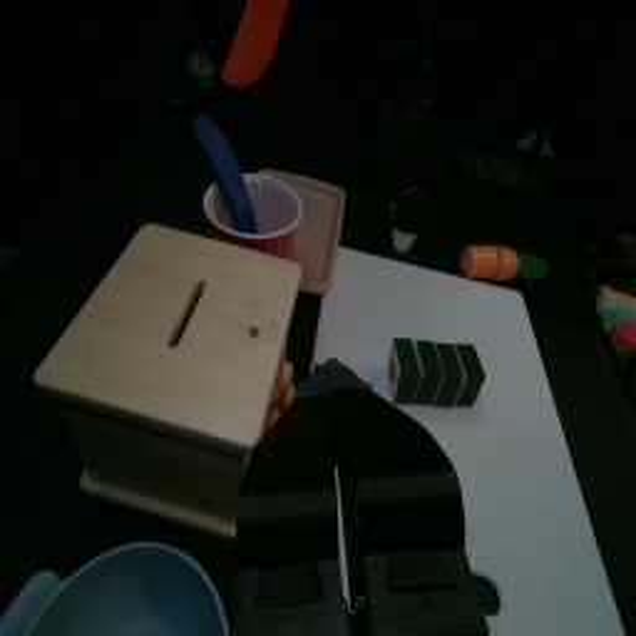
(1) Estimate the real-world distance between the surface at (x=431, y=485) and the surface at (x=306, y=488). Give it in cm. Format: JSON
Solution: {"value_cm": 2.5}
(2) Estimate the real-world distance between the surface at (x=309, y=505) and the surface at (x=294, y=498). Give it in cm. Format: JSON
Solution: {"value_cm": 0.4}
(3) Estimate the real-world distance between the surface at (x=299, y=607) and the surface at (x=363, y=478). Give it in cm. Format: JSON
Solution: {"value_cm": 2.2}
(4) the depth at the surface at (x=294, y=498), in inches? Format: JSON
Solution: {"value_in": 3.0}
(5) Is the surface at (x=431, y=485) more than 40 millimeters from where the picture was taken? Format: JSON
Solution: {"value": true}
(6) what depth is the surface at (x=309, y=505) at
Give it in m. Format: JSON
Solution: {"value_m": 0.077}
